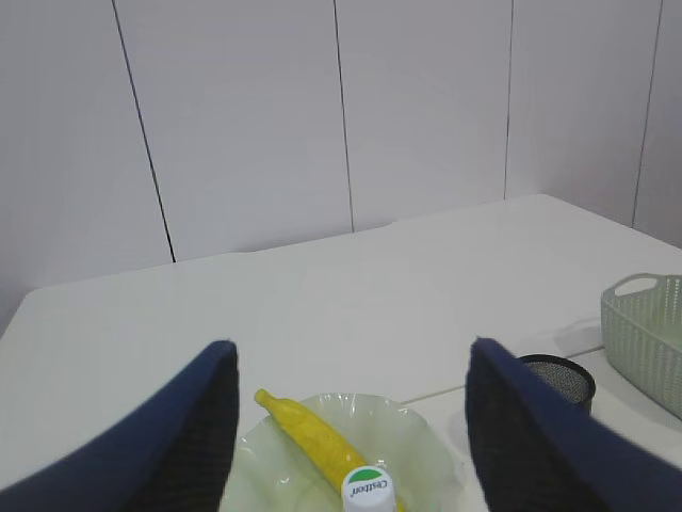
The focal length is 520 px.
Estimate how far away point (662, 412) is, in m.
0.60
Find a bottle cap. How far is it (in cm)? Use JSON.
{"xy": [368, 491], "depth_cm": 31.8}
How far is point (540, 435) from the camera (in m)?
0.08
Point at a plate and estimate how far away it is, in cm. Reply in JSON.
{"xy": [273, 477], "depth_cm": 53.5}
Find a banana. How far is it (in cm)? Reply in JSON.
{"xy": [325, 447], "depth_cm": 53.4}
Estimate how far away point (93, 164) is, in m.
0.99
